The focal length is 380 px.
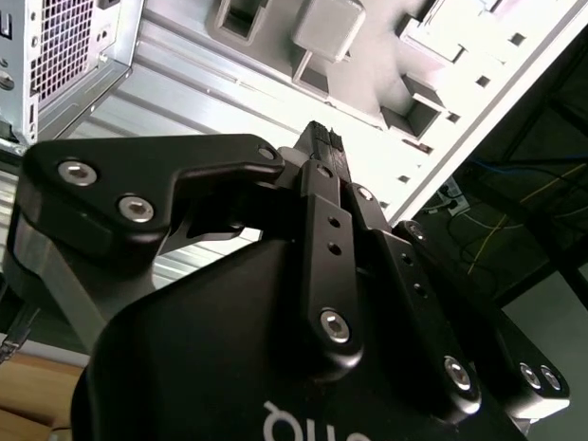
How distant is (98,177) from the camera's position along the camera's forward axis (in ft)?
0.250

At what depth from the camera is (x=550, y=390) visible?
0.091m

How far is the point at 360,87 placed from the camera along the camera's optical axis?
0.340 meters

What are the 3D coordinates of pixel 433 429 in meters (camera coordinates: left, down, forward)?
(-0.027, 0.040, 0.071)

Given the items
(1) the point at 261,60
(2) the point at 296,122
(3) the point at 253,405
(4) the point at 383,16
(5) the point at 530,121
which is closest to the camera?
(3) the point at 253,405

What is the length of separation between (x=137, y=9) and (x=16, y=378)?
1.083 metres

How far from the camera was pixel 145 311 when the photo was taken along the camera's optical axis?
0.062 m

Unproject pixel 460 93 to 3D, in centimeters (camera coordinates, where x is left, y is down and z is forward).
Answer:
(-15.4, -11.8, 34.7)

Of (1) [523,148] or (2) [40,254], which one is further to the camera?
(1) [523,148]

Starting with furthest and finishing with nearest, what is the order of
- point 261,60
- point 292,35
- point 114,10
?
point 261,60 > point 114,10 > point 292,35

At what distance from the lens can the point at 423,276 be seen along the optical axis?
10.1 cm

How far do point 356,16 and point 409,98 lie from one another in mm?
187

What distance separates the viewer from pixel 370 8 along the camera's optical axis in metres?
0.297

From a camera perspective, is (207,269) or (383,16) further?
(383,16)

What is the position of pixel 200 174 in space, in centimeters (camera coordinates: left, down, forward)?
(2.4, -1.2, 9.6)

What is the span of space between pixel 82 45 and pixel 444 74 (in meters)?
0.289

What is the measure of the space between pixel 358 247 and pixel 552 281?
1867 mm

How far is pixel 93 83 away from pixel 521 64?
1.172ft

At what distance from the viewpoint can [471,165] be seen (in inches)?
52.88

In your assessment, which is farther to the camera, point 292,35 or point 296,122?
point 296,122

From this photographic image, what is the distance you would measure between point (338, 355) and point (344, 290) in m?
0.018

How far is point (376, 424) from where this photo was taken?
0.066 metres

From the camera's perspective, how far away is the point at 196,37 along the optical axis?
31.8cm
